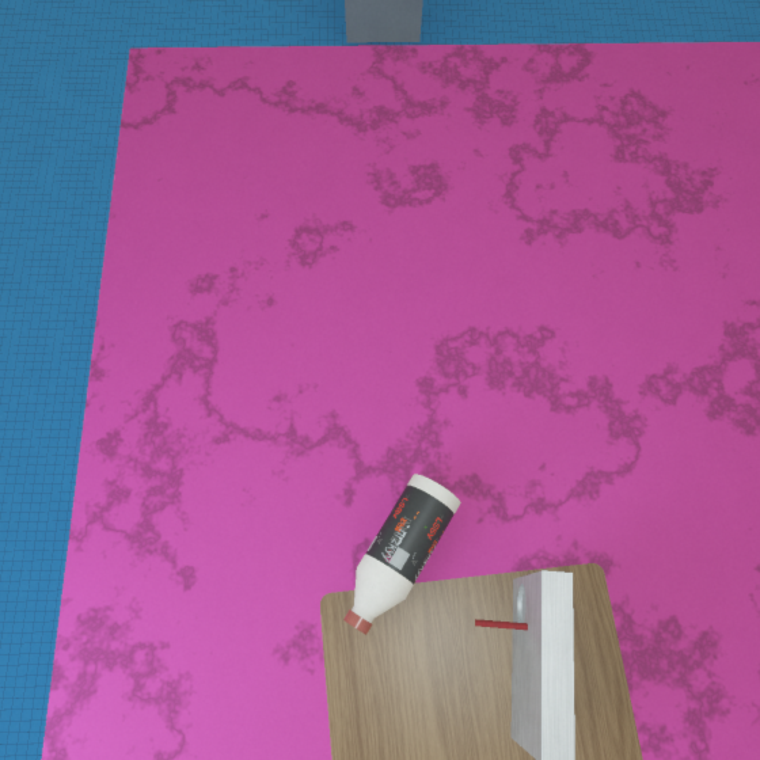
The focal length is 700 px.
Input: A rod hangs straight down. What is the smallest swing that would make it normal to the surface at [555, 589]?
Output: 0 degrees.
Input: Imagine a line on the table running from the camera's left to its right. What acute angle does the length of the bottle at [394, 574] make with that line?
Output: 58 degrees.
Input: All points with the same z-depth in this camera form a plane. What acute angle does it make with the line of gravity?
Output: 71 degrees.
